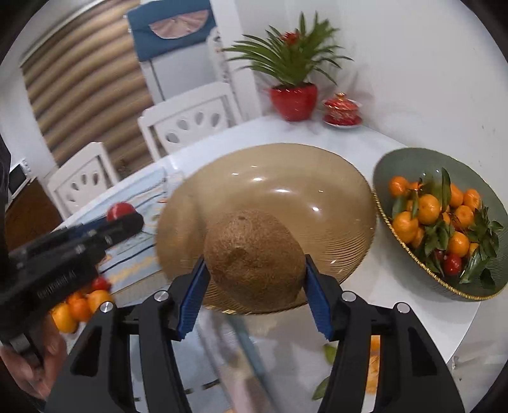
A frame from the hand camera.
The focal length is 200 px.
> If you stood opposite the camera facing the lens, which side is the tomato at <121, 211> on, left or right?
Right
> If the tomato at <121, 211> and the brown kiwi traded places, would the tomato at <121, 211> then be on the left or right of the brown kiwi in the photo?
Right
> If the true camera distance of the tomato at <121, 211> were mistakenly recorded as the distance of the red lidded cup, would the recorded value for the red lidded cup be too high or too low?
Too low
> If the gripper ignored the item closer to the image's top edge, which of the brown kiwi or the red lidded cup would it pick?
The brown kiwi
> If a robot sorting these two by position mixed up its rule and ordered them left-to-right instead of right-to-left, which comes first, the red lidded cup or the brown kiwi?
The brown kiwi
> Is the claim 'the red lidded cup is not on the right side of the photo' correct?
No
